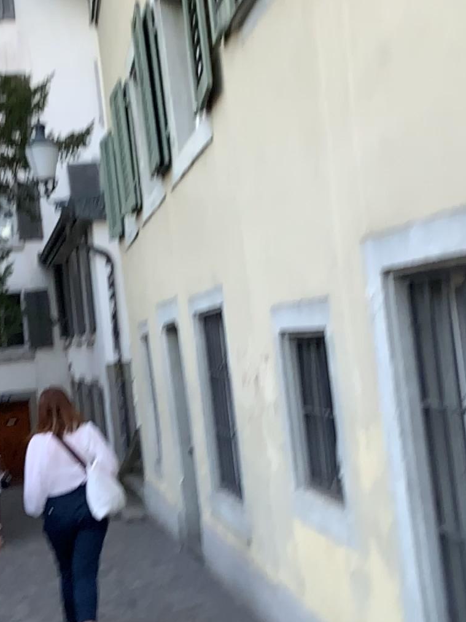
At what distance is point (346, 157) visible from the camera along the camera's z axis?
137 inches

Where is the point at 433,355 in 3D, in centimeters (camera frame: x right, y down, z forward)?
(68, 15, 328)

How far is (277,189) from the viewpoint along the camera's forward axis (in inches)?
179

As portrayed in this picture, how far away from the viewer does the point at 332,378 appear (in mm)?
3972

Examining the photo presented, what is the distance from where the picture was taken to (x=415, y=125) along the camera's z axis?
2850 millimetres

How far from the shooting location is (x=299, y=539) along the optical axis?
4.83 metres

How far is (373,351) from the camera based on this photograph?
3.45m

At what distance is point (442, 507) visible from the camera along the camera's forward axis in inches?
128

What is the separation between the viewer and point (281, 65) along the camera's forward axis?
13.9ft

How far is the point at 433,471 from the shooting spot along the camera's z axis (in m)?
3.29
